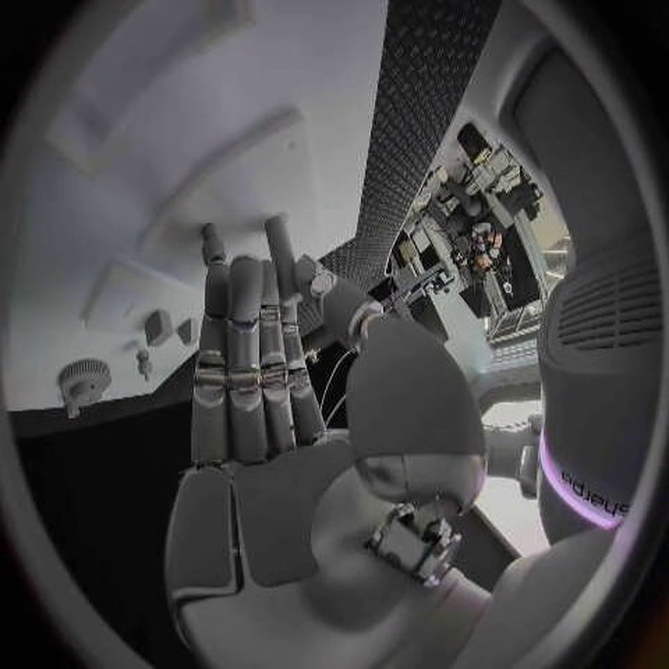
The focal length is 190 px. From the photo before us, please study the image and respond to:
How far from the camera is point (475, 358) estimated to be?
3305 millimetres

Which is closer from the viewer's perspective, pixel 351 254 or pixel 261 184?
pixel 261 184

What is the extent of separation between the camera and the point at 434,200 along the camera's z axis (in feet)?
6.962

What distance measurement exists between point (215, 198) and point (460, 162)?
9.562 ft

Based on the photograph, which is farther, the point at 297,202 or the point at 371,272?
the point at 371,272

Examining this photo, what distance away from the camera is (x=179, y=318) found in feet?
0.481

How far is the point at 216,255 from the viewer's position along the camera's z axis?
94mm

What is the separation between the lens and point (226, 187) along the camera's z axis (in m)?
0.086

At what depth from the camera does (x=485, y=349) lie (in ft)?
10.413

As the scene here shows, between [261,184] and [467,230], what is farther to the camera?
[467,230]

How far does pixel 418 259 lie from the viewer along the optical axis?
1.462m

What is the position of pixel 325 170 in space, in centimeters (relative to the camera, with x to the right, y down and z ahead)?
(-0.3, -9.6, 11.8)

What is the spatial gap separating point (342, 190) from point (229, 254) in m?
0.105

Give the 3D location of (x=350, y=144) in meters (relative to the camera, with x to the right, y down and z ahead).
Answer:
(0.015, -0.108, 0.107)

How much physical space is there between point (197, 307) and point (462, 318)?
4.317 m

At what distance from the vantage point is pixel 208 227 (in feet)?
0.309

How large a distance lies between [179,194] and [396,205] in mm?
249

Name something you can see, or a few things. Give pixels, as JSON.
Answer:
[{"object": "gear", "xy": [84, 381]}]
